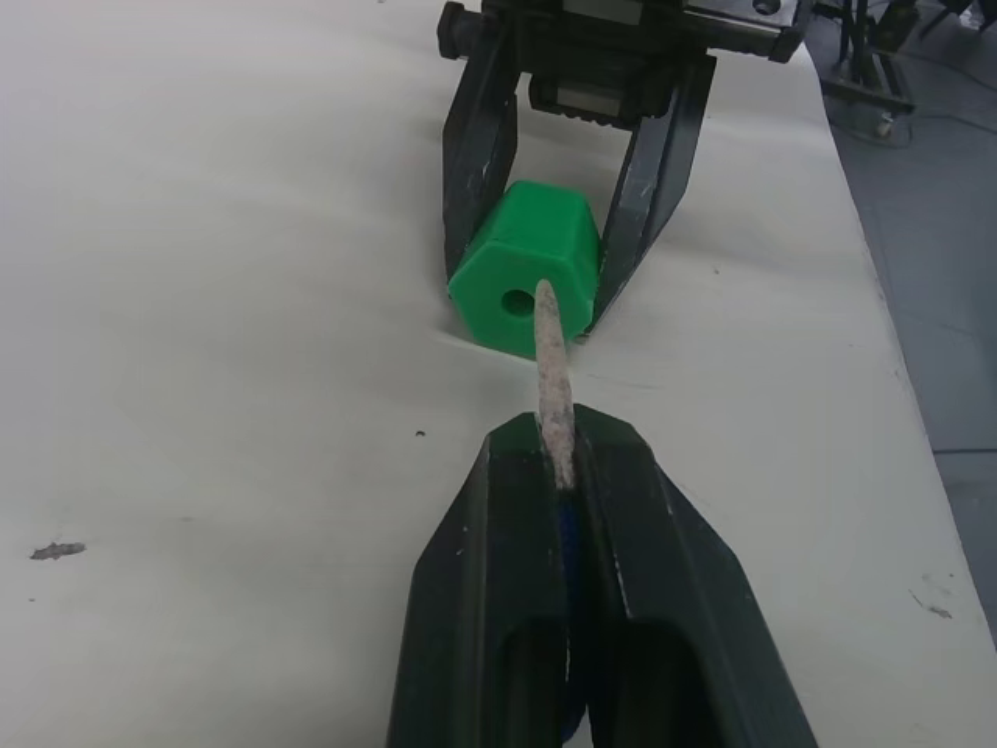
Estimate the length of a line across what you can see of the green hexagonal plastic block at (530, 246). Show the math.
Actual size ≈ 4.3 cm
Edge pixels: (510, 351), (543, 185)
Size in pixels = √((543 - 510)² + (351 - 185)²) = 169 px
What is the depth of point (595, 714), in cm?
6.4
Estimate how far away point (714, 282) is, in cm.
18.1
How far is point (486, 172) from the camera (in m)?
0.16
